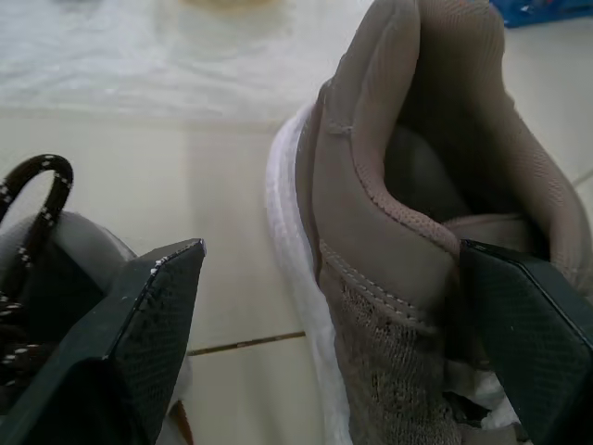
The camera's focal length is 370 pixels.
farther from viewpoint pixel (448, 13) vs pixel (230, 59) - Pixel (230, 59).
pixel (349, 81) distance from viewpoint - 10.1 centimeters.
measured distance pixel (264, 111) to pixel (349, 81) - 13.0 centimeters.
depth difference (pixel (264, 111) farther than pixel (416, 420)) - 13.2 centimeters.
